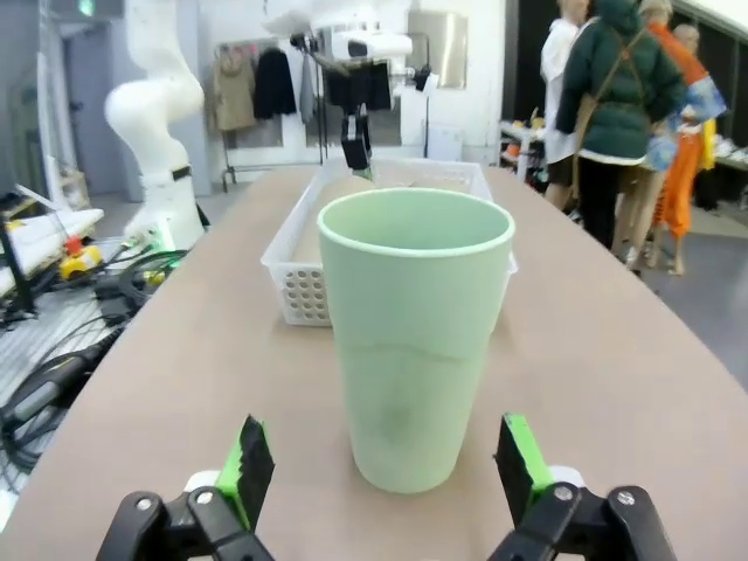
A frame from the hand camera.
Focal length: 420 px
The basket near [299, 281] stays put while the green cup is moved to it. Is that move closer to the camera or farther from the camera?
a: farther
b: closer
a
Direction check: does moving the basket near [299, 281] to the green cup mean going left or right in the image?
a: left
b: right
b
Does the green cup have a width larger than 0.1 meters?
a: Yes
b: No
b
